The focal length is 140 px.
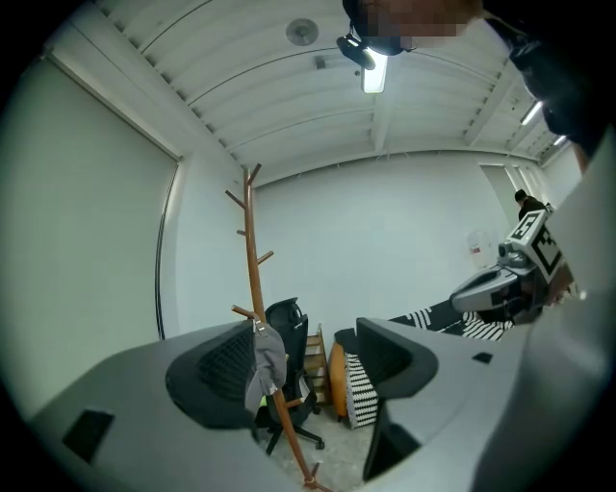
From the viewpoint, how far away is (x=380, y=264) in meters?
1.57

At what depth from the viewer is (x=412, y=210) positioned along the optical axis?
5.314ft

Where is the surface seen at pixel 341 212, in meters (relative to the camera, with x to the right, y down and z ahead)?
(0.423, -0.432, 1.791)

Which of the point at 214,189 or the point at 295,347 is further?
the point at 214,189

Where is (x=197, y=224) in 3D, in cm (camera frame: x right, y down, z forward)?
(-96.3, -19.6, 108.4)

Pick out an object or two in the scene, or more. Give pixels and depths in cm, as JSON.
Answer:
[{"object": "coat stand", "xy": [252, 259], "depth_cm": 46.3}, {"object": "grey cap", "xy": [266, 361], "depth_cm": 32.5}]

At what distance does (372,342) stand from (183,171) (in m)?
1.75

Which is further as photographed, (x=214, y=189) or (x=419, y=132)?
(x=419, y=132)

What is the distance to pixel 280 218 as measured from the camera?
1944mm

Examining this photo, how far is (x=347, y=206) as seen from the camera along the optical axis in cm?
179.3

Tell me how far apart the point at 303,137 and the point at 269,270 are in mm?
1782

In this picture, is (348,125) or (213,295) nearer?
(213,295)

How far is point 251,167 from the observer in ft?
6.29

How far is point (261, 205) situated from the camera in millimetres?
2059

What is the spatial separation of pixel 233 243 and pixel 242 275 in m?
0.38

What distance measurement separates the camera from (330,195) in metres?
1.87

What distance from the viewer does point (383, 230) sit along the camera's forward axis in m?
1.65

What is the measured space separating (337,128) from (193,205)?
184.5 centimetres
